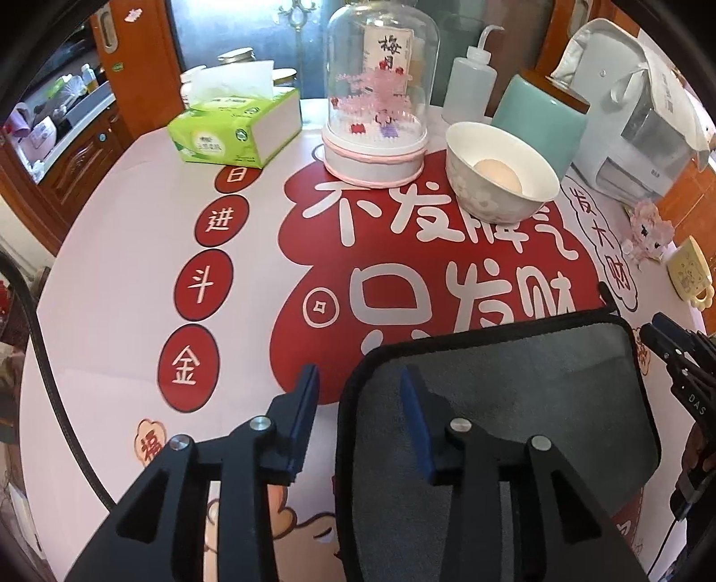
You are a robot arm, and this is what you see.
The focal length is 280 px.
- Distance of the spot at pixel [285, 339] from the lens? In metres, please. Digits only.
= 0.176
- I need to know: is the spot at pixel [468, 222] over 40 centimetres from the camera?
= no
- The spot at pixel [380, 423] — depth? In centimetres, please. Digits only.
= 14.7
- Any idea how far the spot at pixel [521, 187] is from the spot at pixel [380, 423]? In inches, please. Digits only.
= 8.7
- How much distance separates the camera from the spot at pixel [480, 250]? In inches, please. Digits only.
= 8.4
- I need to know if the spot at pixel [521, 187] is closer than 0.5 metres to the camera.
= yes
